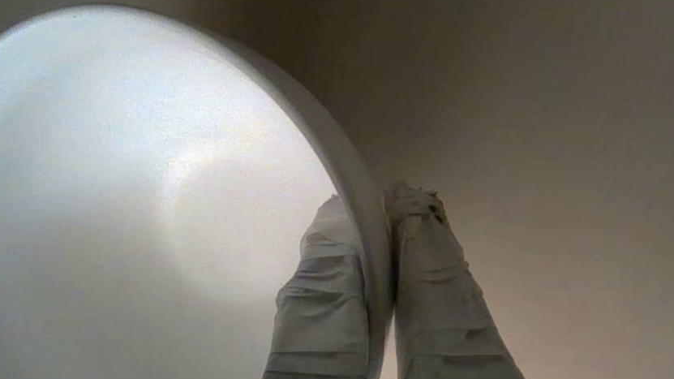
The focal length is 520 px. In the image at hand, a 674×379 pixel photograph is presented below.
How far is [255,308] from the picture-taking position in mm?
171

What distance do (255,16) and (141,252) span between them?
8.9 cm

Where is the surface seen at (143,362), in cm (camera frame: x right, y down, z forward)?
(-6.0, 5.4, 16.0)

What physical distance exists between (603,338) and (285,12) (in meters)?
0.142

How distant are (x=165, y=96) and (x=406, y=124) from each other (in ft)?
0.234

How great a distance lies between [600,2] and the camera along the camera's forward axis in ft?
0.488

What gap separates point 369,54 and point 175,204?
0.078 metres

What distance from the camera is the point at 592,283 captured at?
0.475 feet

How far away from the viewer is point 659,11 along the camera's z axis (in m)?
0.144

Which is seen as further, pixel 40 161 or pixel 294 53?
pixel 294 53

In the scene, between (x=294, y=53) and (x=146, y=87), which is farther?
(x=294, y=53)

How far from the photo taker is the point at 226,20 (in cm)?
18.8

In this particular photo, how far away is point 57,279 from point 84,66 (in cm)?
6.4

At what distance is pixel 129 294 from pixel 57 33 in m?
0.082

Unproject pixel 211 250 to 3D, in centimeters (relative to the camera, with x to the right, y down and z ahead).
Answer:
(-4.1, 2.0, 17.0)

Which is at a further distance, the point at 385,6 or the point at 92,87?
the point at 385,6

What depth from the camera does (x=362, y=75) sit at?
17.1 cm

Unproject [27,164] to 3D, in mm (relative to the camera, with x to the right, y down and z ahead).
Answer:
(-84, -7, 142)

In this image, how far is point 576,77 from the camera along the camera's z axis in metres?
0.149

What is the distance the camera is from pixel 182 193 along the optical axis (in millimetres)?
168

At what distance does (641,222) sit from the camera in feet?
0.465
